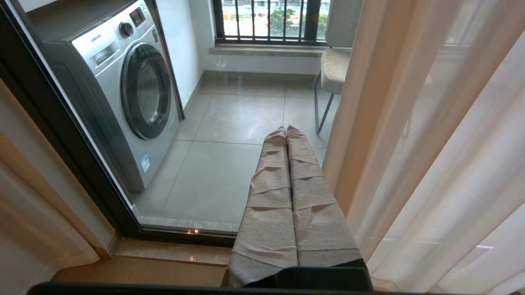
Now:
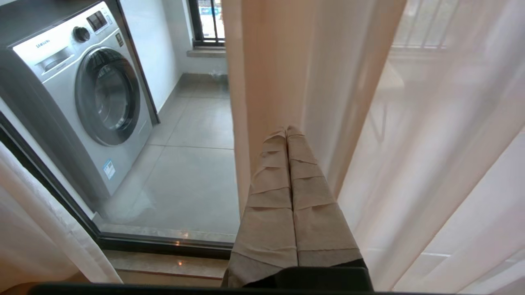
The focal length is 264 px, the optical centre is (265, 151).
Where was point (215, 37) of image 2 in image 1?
[236, 34]
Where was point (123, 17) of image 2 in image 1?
[157, 14]
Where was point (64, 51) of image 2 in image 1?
[112, 45]
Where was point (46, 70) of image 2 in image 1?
[98, 64]
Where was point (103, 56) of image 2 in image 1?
[143, 51]
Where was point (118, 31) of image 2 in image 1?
[154, 27]
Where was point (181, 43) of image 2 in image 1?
[204, 40]
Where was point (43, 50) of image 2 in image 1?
[96, 44]
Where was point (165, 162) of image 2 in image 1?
[194, 156]
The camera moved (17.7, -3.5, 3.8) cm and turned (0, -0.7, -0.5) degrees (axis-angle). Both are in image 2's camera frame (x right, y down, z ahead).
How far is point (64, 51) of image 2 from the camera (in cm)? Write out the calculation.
In image 1: (112, 45)
Lens distortion: too large to triangulate
Depth ≈ 96.0 cm
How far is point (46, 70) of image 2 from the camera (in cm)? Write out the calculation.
In image 1: (98, 64)
Lens distortion: too large to triangulate
Depth ≈ 90.2 cm
